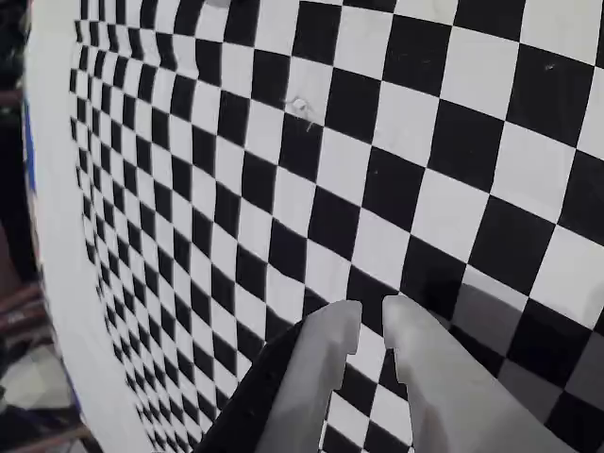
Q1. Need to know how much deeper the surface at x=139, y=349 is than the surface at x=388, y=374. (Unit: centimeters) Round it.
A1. About 18 cm further away.

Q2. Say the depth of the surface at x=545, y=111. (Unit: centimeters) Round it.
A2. Maybe 11 cm.

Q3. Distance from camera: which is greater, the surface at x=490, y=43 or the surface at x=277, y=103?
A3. The surface at x=277, y=103 is more distant.

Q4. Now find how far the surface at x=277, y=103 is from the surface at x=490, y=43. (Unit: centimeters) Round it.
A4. They're about 8 cm apart.

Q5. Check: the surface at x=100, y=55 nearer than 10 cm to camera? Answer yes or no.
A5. No

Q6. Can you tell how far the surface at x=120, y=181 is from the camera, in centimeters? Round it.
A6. Approximately 30 cm.

